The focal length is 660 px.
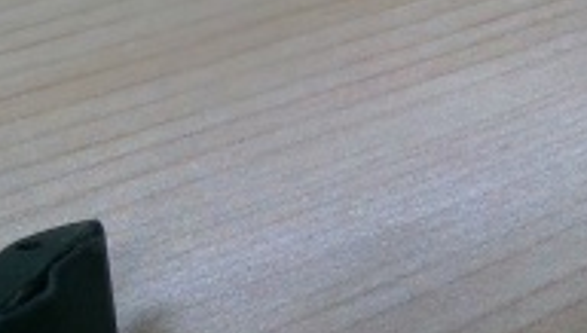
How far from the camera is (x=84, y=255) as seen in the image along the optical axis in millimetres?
81

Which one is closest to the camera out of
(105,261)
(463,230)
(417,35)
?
(105,261)

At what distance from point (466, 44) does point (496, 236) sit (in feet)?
0.135

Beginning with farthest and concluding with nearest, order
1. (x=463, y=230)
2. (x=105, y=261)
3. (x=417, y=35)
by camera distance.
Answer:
(x=417, y=35)
(x=463, y=230)
(x=105, y=261)

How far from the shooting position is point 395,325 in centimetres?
10.0

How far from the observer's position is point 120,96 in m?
0.126

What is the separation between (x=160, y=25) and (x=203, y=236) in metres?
0.047

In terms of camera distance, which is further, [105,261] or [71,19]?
[71,19]

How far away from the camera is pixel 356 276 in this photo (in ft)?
0.343

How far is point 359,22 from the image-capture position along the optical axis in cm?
13.2

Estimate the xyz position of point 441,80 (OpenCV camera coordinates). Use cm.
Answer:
(2.8, -1.6, 12.4)

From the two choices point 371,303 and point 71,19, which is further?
point 71,19

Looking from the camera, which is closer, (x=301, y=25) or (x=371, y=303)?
(x=371, y=303)

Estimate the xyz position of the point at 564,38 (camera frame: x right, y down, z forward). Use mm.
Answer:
(53, -25, 128)

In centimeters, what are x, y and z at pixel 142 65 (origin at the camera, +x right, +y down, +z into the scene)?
(-2.8, -1.9, 12.9)

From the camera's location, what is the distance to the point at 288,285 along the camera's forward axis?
10.5cm

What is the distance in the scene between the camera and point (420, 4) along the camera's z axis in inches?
5.26

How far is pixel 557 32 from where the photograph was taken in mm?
128

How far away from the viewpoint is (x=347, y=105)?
12.2 cm

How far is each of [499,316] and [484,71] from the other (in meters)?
0.048

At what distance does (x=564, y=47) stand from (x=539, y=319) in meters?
0.056

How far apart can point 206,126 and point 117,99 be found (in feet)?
0.059

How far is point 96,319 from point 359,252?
0.043 m
